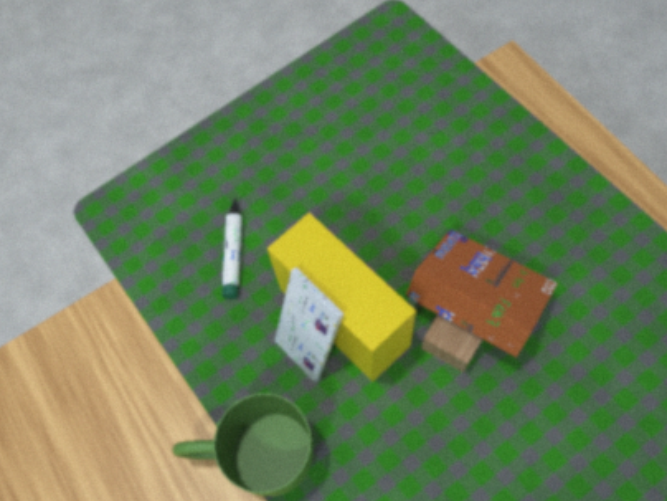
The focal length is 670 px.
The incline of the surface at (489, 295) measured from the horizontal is 29 degrees.
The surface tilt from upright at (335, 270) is 90 degrees.
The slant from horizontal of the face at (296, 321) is 70 degrees.
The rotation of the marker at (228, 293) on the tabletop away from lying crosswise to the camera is 89 degrees.
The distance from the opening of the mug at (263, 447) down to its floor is 2.2 inches.
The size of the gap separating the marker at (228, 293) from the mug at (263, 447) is 4.4 inches.
